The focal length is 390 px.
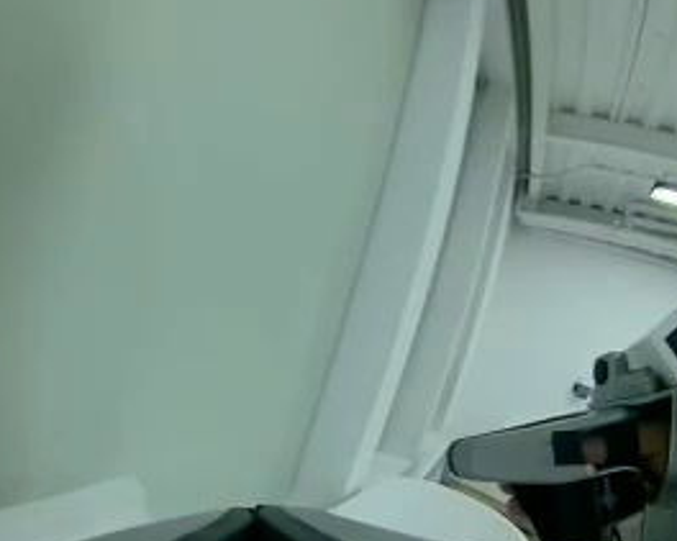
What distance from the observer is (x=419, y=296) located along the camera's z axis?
1.259 m

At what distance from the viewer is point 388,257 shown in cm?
120.5

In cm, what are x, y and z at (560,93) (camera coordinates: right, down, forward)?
(162.5, -128.2, 263.7)

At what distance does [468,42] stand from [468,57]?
54 millimetres

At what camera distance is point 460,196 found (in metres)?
2.224

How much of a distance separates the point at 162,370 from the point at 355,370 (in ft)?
2.316

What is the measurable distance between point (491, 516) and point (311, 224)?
132.6cm

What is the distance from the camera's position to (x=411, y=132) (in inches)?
49.69

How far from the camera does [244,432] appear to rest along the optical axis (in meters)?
0.823

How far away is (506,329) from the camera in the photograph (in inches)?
159.74

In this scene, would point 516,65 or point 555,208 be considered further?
point 555,208

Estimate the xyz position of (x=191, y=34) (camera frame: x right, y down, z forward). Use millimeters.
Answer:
(-198, -349, 495)

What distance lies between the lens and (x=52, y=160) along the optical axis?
357 mm

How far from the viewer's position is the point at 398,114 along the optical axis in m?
1.275

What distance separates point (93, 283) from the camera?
42.9cm

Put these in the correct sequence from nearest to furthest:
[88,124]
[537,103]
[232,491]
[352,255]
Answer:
1. [88,124]
2. [232,491]
3. [352,255]
4. [537,103]

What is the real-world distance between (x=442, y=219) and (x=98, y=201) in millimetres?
1104

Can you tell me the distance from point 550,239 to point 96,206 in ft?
14.773

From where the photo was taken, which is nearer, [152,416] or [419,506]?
[152,416]

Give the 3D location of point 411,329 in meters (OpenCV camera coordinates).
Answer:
(0.242, 0.190, 1.272)

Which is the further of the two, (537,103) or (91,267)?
(537,103)

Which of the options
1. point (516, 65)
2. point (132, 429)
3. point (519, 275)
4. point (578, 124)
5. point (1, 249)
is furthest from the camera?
point (519, 275)

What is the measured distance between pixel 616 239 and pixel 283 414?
157.51 inches
